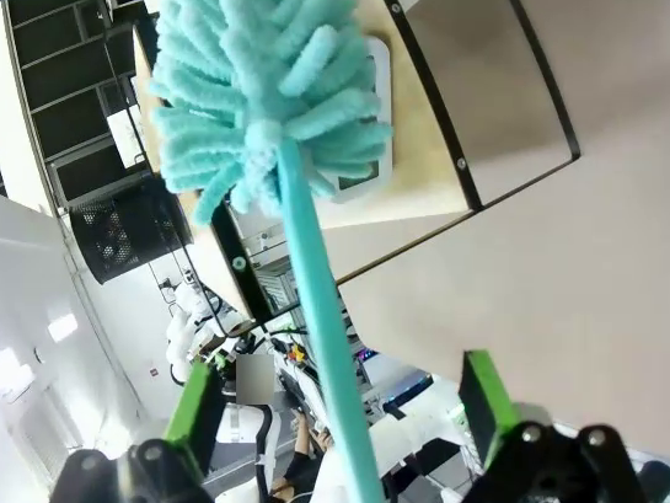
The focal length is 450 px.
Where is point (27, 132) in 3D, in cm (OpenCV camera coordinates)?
(-425.1, -164.9, 493.9)

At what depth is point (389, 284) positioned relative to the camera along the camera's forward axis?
875 mm

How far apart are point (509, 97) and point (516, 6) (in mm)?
100

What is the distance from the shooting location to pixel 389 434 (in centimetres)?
92.5

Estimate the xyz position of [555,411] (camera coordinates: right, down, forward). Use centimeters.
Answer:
(31.8, 23.0, 55.6)

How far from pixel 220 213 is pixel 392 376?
248.1 cm

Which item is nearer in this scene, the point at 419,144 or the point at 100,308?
the point at 419,144

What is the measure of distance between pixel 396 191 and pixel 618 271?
24.6 centimetres

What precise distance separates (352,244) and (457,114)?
48.3 cm

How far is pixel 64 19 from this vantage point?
5.20 meters

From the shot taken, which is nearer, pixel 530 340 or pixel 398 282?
pixel 530 340

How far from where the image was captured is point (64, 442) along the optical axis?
270.1cm

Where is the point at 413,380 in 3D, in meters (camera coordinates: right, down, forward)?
(0.485, 0.789, 2.605)

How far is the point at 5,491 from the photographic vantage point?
1.61 meters

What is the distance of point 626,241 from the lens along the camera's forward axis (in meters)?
0.37

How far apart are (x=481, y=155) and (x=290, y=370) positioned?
2.48 metres

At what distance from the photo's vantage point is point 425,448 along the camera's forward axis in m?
2.34

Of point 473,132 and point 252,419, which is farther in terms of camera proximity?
point 252,419

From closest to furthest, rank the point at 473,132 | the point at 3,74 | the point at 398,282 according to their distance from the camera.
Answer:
the point at 473,132, the point at 398,282, the point at 3,74

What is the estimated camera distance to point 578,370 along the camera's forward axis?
0.49 m

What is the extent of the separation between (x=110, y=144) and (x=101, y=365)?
3.17 metres

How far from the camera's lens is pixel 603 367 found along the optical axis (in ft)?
1.47

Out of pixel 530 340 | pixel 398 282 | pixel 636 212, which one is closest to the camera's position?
pixel 636 212
